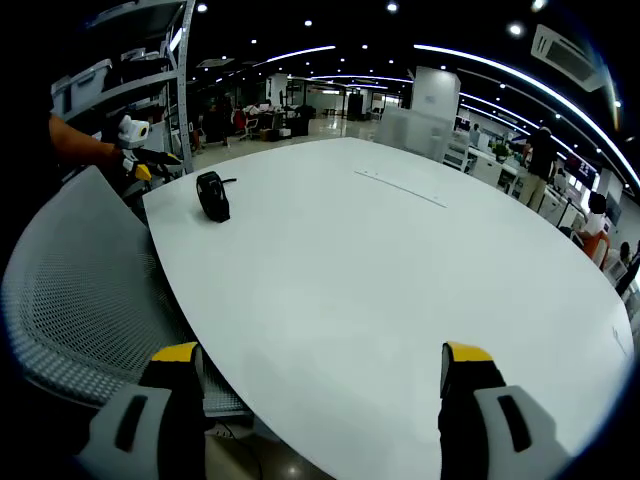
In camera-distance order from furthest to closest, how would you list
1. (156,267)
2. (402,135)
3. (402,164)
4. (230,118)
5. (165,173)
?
(230,118) > (402,135) > (165,173) > (402,164) > (156,267)

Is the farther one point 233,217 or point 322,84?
point 322,84

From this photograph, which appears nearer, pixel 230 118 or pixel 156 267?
pixel 156 267

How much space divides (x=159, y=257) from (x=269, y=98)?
20.294 feet

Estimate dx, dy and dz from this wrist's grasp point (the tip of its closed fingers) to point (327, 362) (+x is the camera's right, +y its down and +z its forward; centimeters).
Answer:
(0.1, 5.5, 6.5)

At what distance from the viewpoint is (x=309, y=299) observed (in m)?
0.252

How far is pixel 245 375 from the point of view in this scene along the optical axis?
0.170m

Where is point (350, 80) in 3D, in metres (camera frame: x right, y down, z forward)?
(0.803, -4.785, 4.685)

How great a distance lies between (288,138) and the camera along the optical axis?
13.665ft

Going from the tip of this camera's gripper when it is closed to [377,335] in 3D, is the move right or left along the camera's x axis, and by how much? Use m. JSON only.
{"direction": "right", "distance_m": 0.057}

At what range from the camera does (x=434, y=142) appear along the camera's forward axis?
99.0 cm

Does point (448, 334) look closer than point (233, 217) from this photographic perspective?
Yes

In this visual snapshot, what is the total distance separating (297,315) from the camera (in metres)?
0.233

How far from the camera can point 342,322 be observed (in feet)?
0.751

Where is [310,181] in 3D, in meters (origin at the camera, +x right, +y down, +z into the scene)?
(-0.032, -0.174, 0.549)

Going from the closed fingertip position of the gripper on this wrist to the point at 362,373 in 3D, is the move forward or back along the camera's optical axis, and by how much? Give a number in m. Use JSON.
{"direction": "forward", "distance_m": 0.055}

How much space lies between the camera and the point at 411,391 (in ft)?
0.531

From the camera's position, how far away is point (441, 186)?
62.4 cm

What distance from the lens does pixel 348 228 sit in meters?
0.379

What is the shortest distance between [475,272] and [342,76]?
6.579 meters

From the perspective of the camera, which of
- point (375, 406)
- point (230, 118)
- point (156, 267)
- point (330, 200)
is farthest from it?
point (230, 118)

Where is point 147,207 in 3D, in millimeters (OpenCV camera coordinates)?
(-483, -108, 429)

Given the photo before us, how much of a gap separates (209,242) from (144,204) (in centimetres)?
36.5

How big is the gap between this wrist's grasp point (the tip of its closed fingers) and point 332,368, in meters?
0.084

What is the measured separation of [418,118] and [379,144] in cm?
31.6

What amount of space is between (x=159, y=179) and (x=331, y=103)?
5.419 meters

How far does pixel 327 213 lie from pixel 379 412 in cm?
35.0
